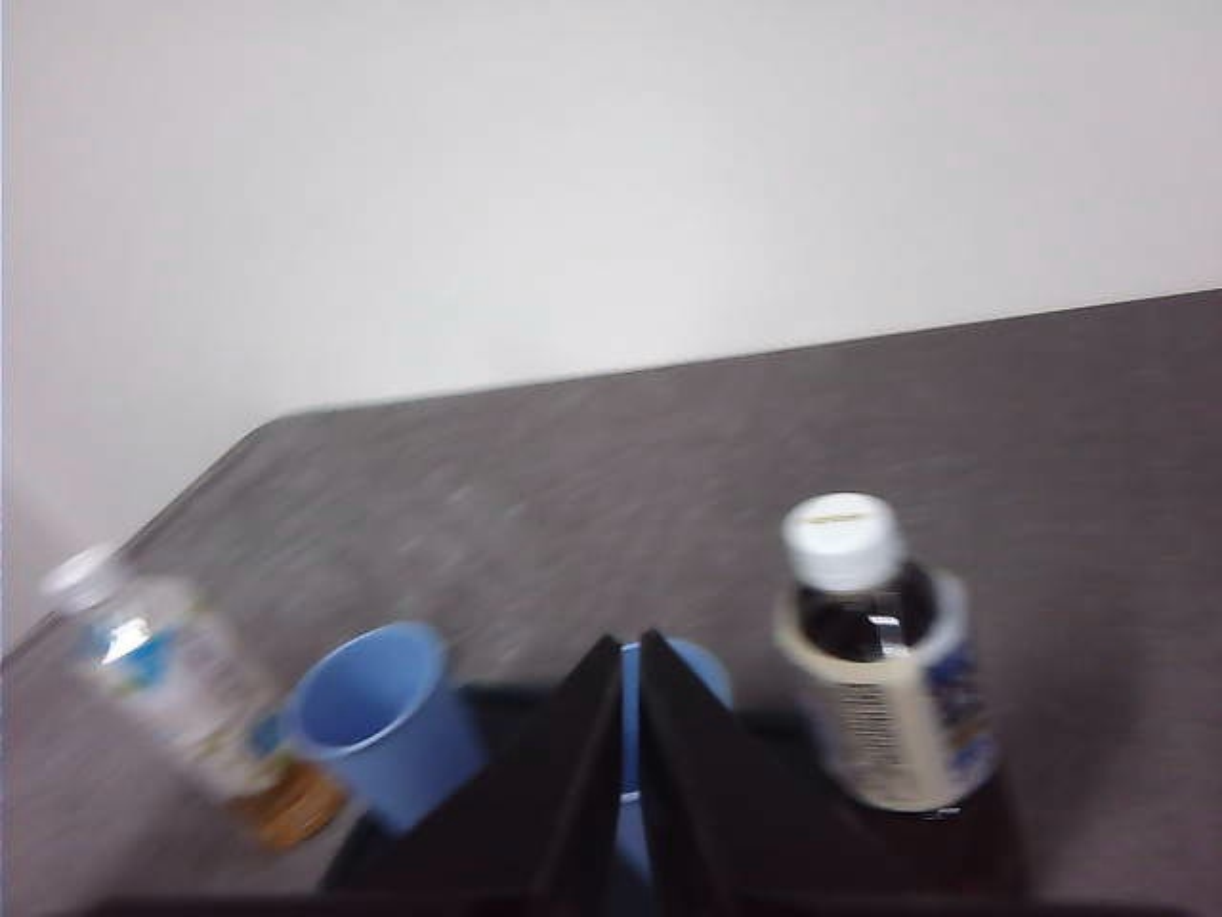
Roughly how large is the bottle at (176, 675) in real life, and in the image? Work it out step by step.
True size: about 21.0 cm
Endpoints: (73, 557), (312, 832)
Size in pixels = sqrt((312 - 73)^2 + (832 - 557)^2) = 364 px
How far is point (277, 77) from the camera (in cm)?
78.7
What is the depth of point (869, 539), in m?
0.253
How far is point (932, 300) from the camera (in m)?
0.730
